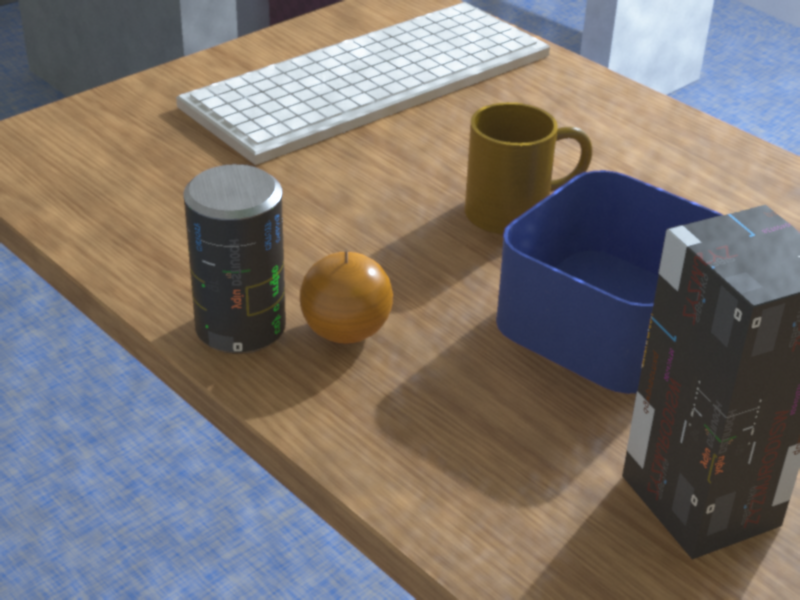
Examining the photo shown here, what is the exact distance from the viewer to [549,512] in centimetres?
80.6

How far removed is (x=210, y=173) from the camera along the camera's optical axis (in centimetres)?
88.3

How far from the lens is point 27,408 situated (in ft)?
7.179

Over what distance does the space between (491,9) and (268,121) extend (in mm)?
2479

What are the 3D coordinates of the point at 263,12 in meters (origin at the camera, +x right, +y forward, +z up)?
(-0.347, 3.281, 0.731)

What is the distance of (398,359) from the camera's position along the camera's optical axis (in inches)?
36.26

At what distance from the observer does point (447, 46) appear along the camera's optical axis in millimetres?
1286

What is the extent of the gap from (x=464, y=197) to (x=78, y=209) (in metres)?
0.322

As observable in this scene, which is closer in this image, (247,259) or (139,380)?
(247,259)

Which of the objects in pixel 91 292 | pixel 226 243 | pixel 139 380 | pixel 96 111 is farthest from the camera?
pixel 139 380

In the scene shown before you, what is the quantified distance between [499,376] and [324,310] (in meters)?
0.132

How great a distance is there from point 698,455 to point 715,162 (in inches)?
18.71

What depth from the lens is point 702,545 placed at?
77.3 cm

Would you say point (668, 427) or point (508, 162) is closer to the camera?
point (668, 427)

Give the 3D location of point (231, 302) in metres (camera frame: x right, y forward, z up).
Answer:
(-0.116, 0.888, -0.002)

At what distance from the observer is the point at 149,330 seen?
93.9cm

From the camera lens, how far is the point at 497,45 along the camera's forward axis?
1298 millimetres
